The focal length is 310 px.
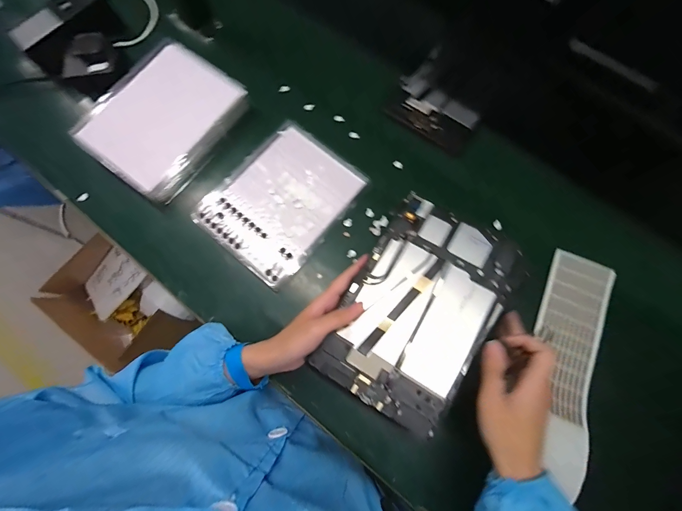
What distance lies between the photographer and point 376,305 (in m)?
0.36

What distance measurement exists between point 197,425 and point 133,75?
0.51 meters

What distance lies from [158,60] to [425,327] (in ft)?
1.83

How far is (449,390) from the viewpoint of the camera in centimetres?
33.2

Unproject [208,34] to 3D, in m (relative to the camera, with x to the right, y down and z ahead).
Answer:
(-0.232, -0.389, 0.549)

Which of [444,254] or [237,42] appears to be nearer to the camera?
[444,254]

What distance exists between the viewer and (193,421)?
288 millimetres

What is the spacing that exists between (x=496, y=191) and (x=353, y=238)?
1.148 ft

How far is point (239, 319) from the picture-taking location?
432mm

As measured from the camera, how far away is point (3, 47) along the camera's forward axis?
533 mm

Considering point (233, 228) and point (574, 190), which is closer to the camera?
point (233, 228)

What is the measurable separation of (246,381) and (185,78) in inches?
19.64

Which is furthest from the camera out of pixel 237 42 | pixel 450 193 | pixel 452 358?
pixel 450 193

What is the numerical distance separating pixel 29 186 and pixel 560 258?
1.23 m

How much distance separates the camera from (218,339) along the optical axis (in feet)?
1.24

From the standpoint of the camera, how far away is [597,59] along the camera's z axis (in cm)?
50.0

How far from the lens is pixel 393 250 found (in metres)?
0.38

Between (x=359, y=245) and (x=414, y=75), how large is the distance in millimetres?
308

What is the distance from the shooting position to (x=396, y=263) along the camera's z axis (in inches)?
14.74

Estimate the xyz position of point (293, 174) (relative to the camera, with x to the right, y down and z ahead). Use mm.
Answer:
(-71, -121, 471)

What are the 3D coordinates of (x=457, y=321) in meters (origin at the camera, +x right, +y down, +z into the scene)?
(0.131, 0.074, 0.351)

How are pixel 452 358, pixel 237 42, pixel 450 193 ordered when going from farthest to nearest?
pixel 450 193, pixel 237 42, pixel 452 358

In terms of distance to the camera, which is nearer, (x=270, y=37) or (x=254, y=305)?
(x=254, y=305)
